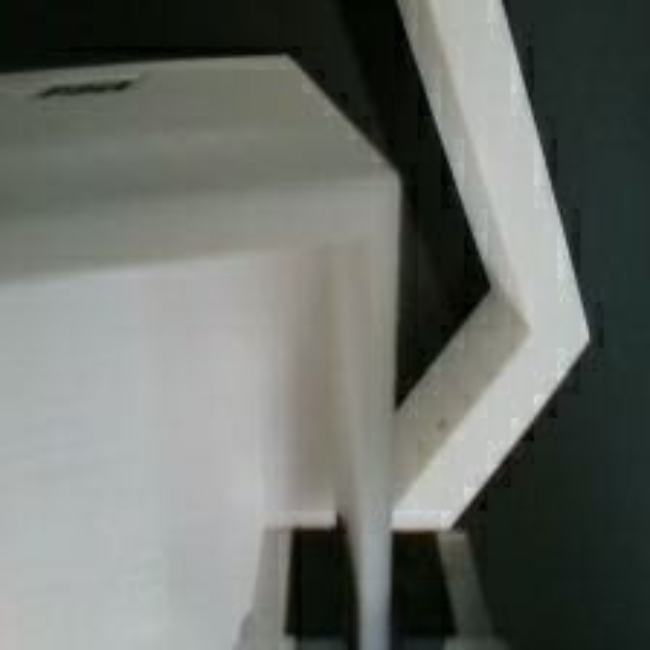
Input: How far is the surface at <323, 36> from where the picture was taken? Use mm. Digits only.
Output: 165
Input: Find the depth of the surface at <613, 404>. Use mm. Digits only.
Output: 226
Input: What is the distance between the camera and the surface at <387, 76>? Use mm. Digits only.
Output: 172
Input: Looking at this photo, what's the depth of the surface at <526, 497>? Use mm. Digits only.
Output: 227
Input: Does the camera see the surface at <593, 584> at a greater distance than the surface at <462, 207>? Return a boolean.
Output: true
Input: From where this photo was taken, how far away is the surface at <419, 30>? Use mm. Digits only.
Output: 158
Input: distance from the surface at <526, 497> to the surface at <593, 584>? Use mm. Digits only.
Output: 58
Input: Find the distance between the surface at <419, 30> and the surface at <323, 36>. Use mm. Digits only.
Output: 34
